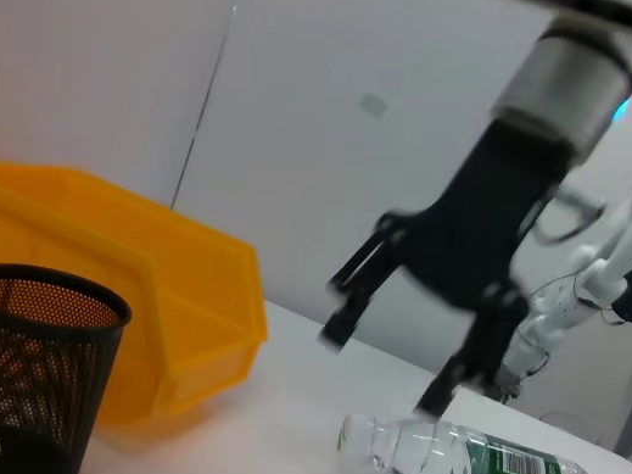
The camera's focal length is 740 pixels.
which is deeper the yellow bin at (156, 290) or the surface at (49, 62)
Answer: The surface at (49, 62) is further.
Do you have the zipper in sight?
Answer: nope
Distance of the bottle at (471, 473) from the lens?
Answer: Depth: 499mm.
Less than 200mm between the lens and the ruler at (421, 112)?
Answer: I don't see any ruler in this image.
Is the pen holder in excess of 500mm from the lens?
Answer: nope
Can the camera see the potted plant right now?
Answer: nope
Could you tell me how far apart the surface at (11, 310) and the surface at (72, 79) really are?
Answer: My estimate is 311mm.
